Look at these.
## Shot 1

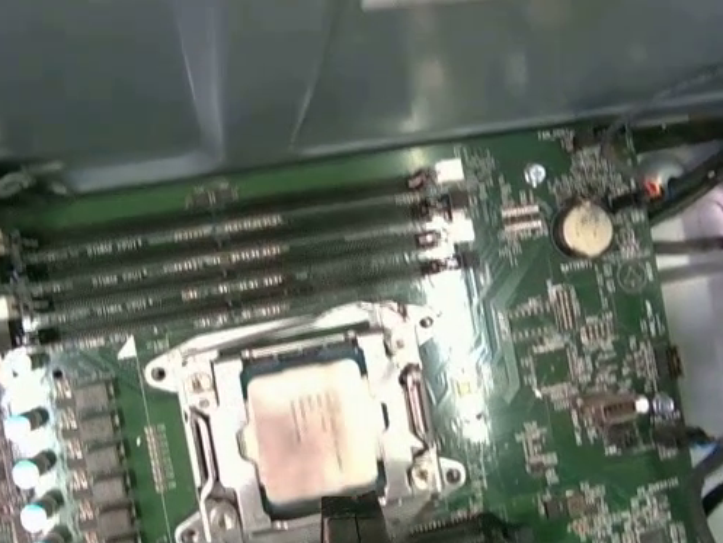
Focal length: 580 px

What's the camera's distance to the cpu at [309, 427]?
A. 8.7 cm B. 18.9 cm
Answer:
B
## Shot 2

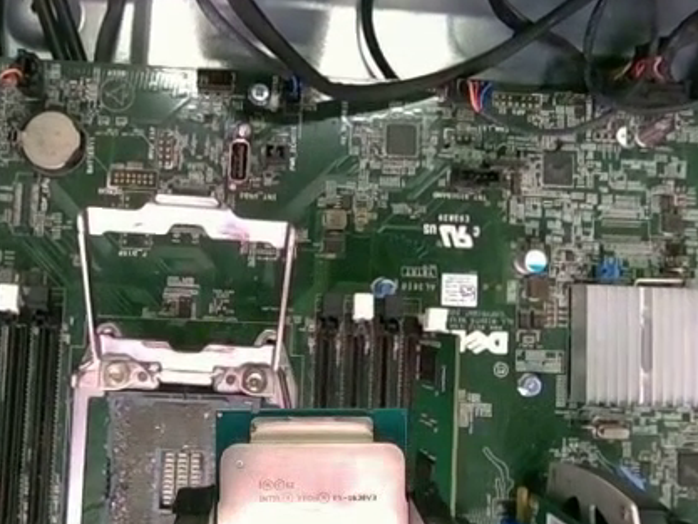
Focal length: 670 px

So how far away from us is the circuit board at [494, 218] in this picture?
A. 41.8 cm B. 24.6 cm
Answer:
B
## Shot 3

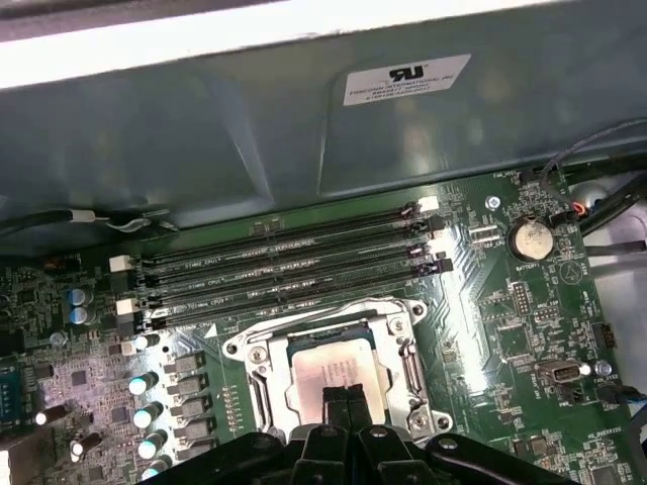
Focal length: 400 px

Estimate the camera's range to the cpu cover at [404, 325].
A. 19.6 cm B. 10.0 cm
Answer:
A
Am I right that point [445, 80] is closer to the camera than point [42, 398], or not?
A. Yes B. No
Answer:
A
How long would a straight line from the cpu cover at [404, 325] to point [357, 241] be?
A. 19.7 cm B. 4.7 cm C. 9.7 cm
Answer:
B
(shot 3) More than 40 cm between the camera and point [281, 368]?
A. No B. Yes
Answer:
A
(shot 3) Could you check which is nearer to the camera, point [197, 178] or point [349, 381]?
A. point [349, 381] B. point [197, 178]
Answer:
B
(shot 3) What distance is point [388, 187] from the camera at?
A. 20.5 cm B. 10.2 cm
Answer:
A
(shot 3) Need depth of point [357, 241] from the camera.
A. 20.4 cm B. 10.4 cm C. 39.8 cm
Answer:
A
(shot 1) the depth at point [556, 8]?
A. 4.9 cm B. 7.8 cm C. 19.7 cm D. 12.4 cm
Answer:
D
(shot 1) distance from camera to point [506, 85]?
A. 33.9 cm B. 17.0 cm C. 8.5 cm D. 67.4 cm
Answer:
B
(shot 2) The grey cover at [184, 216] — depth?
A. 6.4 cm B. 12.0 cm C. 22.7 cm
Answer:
C
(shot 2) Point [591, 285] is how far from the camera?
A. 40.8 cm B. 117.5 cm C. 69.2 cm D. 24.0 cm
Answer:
D
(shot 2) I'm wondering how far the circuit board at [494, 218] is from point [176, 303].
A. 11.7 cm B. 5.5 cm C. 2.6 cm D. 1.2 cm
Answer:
A
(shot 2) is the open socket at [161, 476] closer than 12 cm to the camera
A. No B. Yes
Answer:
A
